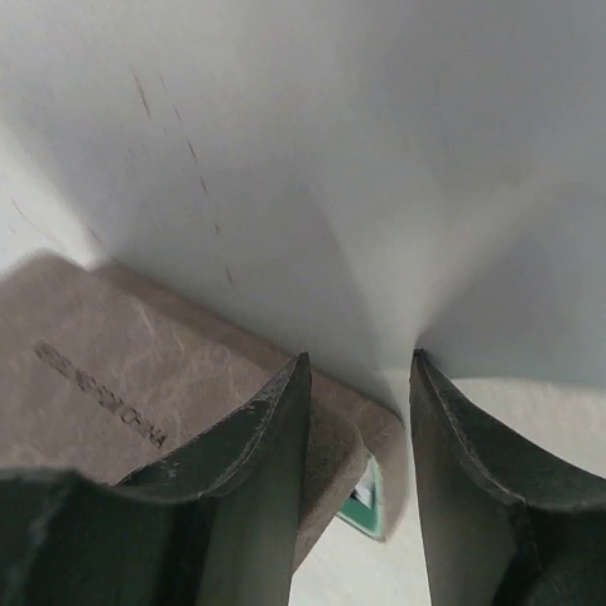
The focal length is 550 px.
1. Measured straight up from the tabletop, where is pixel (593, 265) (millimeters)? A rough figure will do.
About 0 mm.
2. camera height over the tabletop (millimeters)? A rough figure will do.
About 84 mm.
